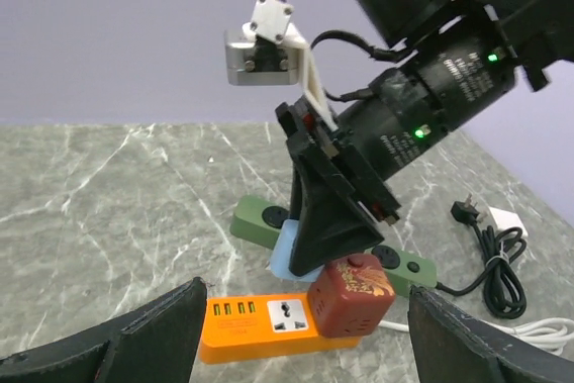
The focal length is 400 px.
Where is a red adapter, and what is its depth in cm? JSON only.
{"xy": [351, 295], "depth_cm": 32.7}
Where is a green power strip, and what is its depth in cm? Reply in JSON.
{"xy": [414, 270], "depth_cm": 46.6}
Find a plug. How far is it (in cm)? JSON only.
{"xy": [466, 214], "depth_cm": 61.6}
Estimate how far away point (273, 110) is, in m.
0.650
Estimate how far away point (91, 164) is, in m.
0.467
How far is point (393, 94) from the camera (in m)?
0.247
